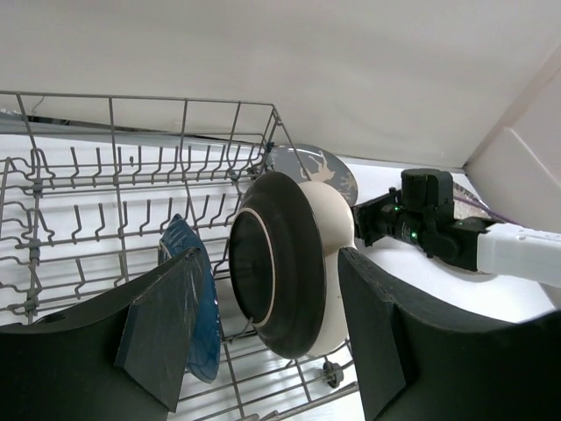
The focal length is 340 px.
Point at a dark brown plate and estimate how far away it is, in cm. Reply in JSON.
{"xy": [276, 264], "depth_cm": 34.4}
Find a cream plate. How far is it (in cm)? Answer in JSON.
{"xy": [332, 228], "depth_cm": 36.1}
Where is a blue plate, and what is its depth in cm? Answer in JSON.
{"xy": [206, 317], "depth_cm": 33.9}
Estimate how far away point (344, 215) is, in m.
0.36
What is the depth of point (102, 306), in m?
0.08
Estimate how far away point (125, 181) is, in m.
0.56
